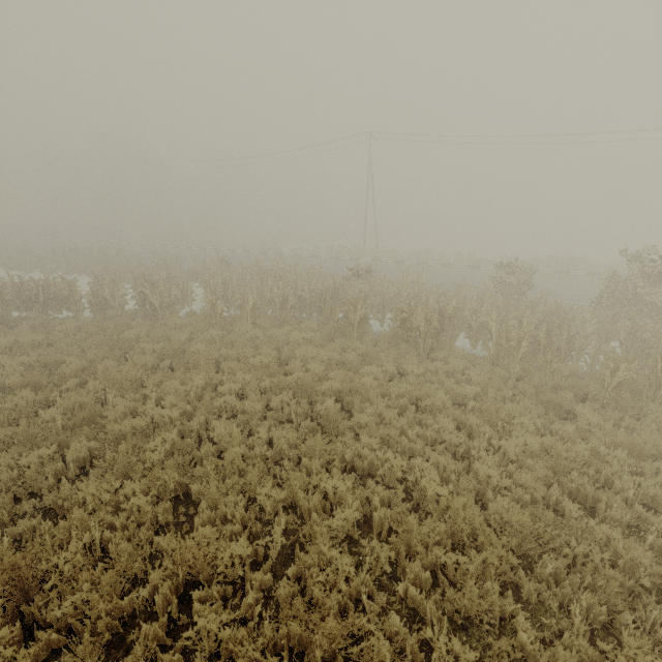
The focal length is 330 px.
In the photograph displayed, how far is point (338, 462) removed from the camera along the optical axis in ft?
20.2

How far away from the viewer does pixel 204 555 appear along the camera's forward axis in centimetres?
435

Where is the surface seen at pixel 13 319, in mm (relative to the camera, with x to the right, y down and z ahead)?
(-12938, -485, 13508)

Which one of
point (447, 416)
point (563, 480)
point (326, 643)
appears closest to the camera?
point (326, 643)

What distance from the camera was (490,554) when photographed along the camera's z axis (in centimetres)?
425

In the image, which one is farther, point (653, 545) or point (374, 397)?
point (374, 397)

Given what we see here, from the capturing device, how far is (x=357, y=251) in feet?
105

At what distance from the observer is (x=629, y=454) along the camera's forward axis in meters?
6.12

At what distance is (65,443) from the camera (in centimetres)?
652

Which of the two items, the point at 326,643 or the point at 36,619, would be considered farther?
the point at 36,619

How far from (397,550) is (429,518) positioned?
0.64 meters

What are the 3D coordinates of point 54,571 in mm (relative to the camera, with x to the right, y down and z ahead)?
(-3435, 2986, 4109)

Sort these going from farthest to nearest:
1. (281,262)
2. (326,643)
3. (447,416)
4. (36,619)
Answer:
(281,262) > (447,416) > (36,619) > (326,643)

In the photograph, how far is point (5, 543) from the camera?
4543 millimetres

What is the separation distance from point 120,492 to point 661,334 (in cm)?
1419

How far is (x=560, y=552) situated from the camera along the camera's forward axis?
4.80 m

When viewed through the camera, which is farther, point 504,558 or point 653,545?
point 653,545

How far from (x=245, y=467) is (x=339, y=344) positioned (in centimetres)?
643

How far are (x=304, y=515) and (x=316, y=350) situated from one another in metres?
5.80

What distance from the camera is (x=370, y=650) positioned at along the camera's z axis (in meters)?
3.55
